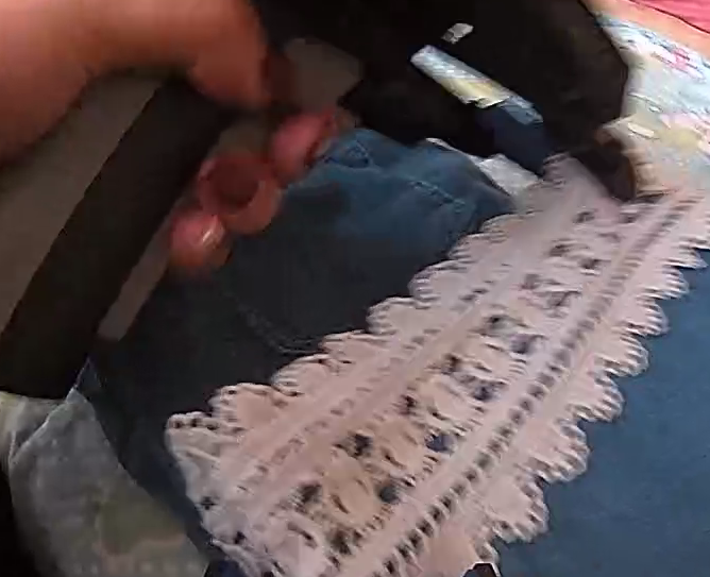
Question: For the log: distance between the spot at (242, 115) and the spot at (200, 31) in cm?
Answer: It comes to 3.0 centimetres.

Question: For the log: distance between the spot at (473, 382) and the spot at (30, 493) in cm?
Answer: It comes to 13.9 centimetres.

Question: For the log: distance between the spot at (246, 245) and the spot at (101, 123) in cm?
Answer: It comes to 10.2 centimetres.

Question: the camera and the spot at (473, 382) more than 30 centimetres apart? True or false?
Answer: False.

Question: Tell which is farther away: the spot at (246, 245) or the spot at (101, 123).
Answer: The spot at (246, 245) is further.

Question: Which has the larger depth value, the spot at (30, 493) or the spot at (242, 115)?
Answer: The spot at (30, 493) is the more distant one.

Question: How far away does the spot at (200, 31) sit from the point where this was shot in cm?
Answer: It's roughly 11.2 centimetres from the lens.

